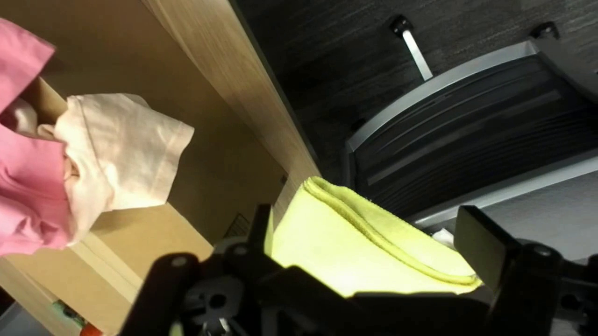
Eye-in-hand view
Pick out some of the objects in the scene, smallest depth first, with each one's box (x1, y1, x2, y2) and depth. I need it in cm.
1. pink cloth: [0, 19, 71, 255], 35.6 cm
2. peach cloth: [38, 94, 194, 245], 38.3 cm
3. cardboard box: [0, 0, 285, 335], 46.1 cm
4. black office chair: [343, 17, 598, 231], 58.3 cm

